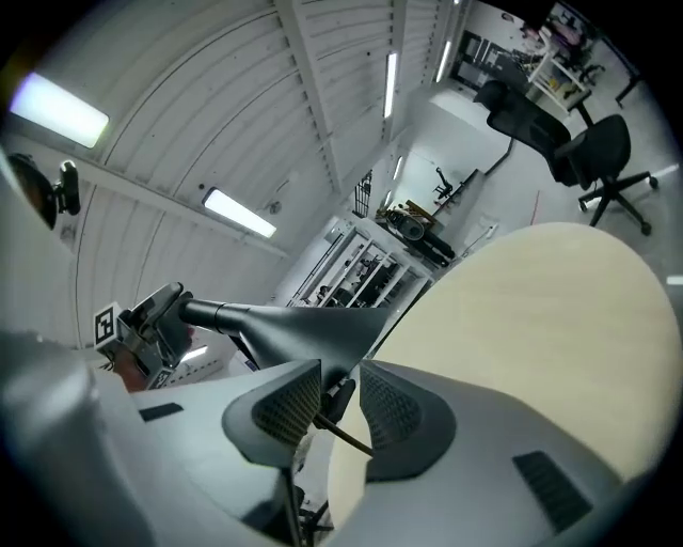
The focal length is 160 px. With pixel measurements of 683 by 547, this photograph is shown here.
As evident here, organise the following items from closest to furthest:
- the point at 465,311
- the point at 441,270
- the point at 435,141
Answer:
the point at 465,311 < the point at 441,270 < the point at 435,141

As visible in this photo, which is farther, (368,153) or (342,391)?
(368,153)

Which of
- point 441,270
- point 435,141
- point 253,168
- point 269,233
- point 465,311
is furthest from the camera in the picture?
point 435,141

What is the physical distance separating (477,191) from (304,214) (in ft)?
15.460

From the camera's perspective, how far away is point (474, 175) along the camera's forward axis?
353.2cm

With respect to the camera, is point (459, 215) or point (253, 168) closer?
point (253, 168)

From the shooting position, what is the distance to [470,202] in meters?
3.426

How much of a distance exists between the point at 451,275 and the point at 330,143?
2621 millimetres

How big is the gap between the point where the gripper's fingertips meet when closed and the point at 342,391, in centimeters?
199.9

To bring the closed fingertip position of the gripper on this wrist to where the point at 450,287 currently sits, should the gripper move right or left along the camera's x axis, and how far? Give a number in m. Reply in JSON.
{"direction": "right", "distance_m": 0.519}

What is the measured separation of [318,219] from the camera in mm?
3644

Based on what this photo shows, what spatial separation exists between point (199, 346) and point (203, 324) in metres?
3.930

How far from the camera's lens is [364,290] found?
3.315m

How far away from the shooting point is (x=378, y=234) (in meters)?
3.201

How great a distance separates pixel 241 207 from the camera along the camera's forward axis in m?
1.529

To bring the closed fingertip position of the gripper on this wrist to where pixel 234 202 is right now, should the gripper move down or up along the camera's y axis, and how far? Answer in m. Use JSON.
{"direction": "up", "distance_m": 0.834}

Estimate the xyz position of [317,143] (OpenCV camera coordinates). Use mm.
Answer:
(-335, -2179, 2156)

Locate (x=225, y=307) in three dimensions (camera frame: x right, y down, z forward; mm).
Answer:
(-164, 41, 207)

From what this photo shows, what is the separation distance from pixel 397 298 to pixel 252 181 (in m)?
3.470

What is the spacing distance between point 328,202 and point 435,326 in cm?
368.5

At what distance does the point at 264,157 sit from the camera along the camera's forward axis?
5.432 feet

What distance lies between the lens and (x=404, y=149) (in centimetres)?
426.2

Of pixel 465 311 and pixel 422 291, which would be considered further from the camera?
pixel 422 291

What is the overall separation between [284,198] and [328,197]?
1429 millimetres

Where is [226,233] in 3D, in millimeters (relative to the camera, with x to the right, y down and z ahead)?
(-1387, -564, 1744)

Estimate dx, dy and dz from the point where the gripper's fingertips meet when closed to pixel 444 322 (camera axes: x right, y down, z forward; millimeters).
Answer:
(408, 111, 430)

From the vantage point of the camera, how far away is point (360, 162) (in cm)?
355.9
